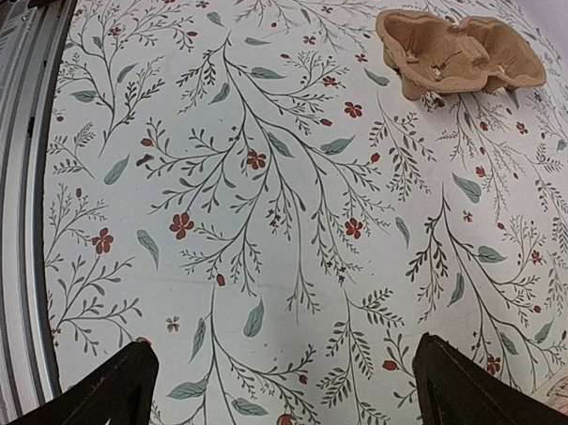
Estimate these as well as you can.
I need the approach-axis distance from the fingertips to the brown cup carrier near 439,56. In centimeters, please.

25.2

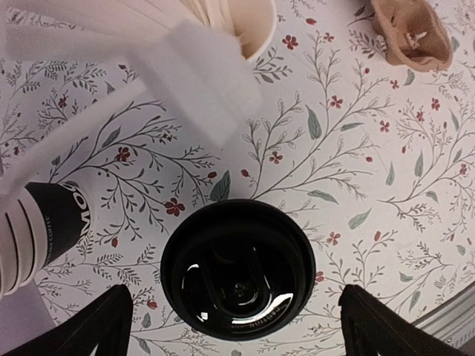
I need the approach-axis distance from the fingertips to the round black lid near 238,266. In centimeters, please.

2.8

